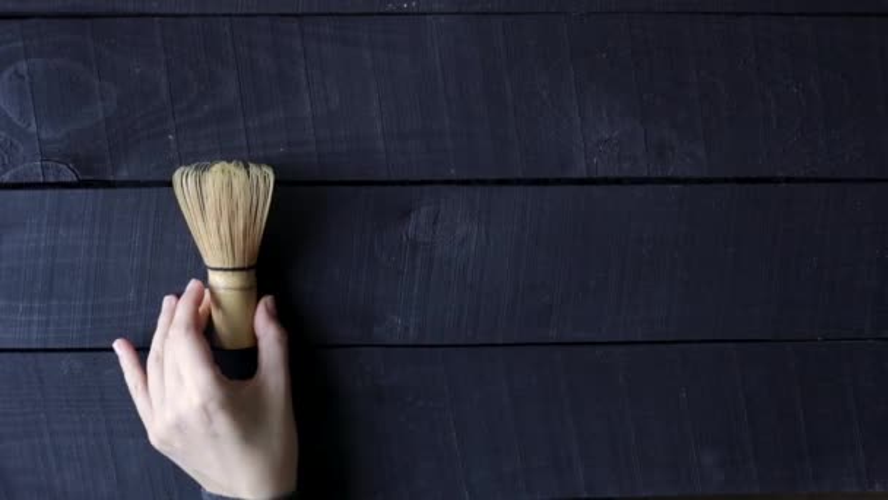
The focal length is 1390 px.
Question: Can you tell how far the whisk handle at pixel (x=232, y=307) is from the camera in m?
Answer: 0.806

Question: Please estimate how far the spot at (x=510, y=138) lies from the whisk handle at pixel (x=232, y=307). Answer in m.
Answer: 0.192

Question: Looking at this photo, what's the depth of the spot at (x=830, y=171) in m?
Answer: 0.839

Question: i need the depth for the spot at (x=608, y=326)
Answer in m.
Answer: 0.841

